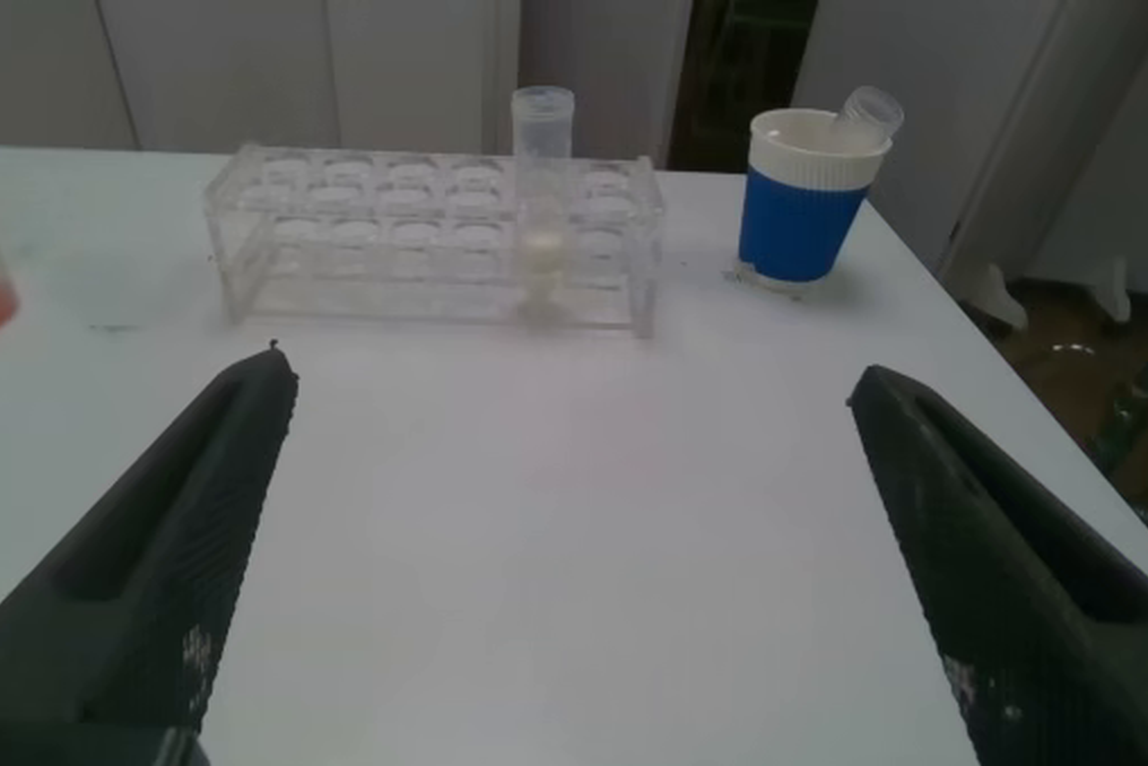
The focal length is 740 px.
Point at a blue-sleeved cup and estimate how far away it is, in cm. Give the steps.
Pixel: (812, 166)
Edges: (806, 286), (823, 112)
Span in pixels = sqrt((823 - 806)**2 + (286 - 112)**2) = 175 px
Physical span ~ 10.3 cm
Depth = focal length * physical span / span in pixels = 740 * 10.3 / 175 = 43.6 cm
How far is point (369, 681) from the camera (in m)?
0.251
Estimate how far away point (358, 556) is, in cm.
29.0
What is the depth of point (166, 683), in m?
0.081
